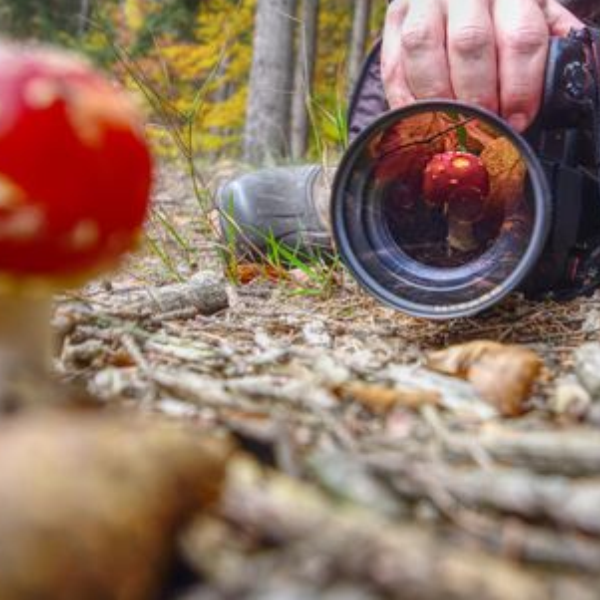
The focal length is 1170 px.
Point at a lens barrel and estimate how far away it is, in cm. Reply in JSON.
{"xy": [439, 210], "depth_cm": 50.7}
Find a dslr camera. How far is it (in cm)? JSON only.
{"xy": [547, 188], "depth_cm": 47.0}
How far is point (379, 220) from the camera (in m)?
0.509
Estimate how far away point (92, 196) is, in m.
0.323
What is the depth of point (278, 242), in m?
0.646
